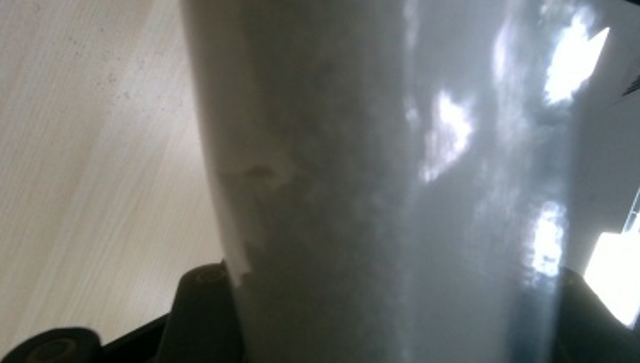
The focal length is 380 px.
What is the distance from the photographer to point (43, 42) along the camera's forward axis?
167 mm

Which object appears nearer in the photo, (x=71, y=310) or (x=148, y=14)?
(x=148, y=14)

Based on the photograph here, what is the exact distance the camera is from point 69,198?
0.706 ft

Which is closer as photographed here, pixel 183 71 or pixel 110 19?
pixel 110 19

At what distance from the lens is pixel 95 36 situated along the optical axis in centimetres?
19.2

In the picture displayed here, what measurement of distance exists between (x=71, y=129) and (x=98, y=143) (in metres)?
0.023

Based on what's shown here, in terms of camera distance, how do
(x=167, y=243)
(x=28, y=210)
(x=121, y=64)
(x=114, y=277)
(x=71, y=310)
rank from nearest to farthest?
1. (x=28, y=210)
2. (x=121, y=64)
3. (x=71, y=310)
4. (x=114, y=277)
5. (x=167, y=243)

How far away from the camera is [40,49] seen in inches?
6.57

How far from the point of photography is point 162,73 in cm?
25.6

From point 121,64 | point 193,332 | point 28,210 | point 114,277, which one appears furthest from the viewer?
point 114,277

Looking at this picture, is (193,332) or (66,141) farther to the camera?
(66,141)

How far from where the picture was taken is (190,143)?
0.330 m

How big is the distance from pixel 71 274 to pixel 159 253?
109 mm

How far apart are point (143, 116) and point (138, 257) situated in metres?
0.128

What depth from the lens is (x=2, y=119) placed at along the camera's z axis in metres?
0.162

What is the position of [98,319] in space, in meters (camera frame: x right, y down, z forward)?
(-0.173, 0.108, 0.291)

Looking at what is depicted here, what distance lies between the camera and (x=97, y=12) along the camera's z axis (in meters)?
0.188

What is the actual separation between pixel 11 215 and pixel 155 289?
20.8cm

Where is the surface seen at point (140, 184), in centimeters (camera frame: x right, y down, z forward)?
(-13.3, 0.3, 27.8)

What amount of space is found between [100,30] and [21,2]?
42 millimetres

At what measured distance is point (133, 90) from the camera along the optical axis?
0.234 meters

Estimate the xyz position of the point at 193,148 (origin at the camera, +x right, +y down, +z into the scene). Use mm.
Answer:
(-113, -29, 338)

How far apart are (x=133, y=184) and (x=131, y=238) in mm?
50
